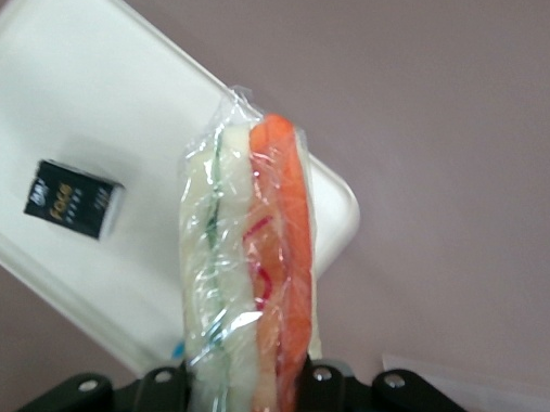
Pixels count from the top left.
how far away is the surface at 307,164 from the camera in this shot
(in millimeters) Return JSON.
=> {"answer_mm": 403}
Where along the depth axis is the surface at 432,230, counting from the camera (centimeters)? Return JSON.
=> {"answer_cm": 41.2}
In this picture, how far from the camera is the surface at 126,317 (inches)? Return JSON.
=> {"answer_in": 16.5}
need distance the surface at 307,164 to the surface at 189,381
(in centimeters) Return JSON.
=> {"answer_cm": 30.0}
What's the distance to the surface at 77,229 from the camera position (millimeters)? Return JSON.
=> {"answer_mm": 388}
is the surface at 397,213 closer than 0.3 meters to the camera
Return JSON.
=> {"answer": false}
